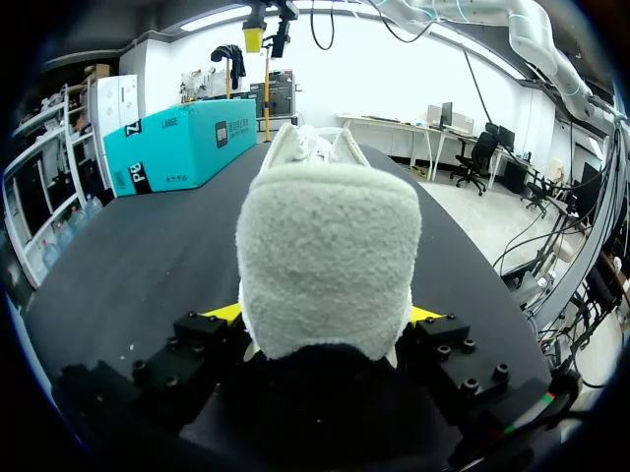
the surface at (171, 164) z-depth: 293 mm
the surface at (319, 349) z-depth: 63 mm
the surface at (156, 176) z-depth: 301 mm
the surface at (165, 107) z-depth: 2189 mm
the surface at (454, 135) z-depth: 2304 mm
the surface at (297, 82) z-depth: 2373 mm
